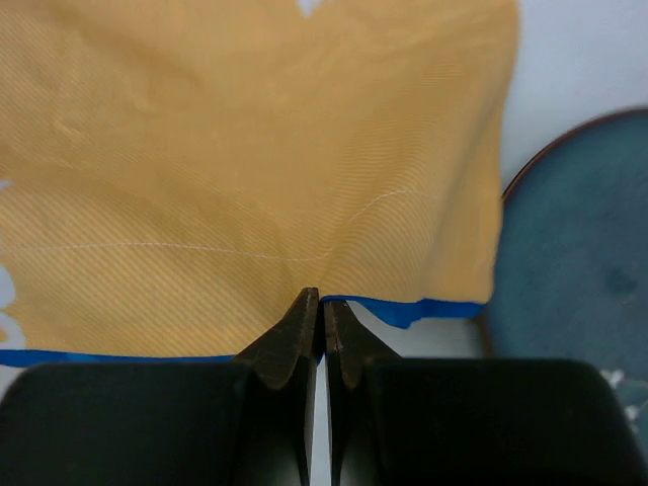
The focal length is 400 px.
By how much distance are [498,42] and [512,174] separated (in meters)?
0.076

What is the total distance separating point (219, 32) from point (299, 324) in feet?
0.637

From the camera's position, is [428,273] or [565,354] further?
[565,354]

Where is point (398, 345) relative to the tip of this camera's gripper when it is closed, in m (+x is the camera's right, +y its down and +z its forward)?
(0.047, 0.042, 0.092)

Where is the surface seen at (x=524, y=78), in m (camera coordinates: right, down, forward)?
(0.126, -0.100, 0.243)

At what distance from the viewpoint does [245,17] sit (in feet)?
0.749

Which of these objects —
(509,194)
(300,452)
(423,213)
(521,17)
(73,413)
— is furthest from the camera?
(521,17)

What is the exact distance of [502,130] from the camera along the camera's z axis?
0.244 meters

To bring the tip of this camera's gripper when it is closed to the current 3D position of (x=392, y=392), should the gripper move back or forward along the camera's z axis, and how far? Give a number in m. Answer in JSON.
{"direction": "back", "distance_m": 0.117}

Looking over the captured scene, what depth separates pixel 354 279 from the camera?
0.509ft

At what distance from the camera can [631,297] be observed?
23.4 cm

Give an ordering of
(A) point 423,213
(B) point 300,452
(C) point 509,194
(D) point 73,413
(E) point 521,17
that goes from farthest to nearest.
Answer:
(E) point 521,17, (C) point 509,194, (A) point 423,213, (B) point 300,452, (D) point 73,413

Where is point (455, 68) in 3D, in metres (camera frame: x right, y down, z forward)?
(0.073, -0.094, 0.215)

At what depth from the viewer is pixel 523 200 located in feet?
0.724

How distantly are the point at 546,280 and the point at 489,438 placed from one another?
0.768 feet

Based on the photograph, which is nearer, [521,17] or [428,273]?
[428,273]

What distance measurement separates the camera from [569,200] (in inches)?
8.96

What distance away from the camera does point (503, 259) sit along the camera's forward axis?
22.2cm

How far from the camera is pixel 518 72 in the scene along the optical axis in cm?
24.3

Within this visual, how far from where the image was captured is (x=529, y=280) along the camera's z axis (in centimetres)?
22.8

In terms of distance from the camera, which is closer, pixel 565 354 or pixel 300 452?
pixel 300 452

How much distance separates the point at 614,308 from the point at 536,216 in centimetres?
7.6

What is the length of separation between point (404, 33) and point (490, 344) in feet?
0.610

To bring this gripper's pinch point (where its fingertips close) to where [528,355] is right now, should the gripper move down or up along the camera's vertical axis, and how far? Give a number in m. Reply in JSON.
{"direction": "down", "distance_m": 0.044}

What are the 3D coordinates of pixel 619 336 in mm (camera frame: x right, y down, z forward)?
(177, 56, 233)

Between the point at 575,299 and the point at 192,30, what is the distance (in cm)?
27.2

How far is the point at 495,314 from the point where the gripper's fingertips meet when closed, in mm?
123
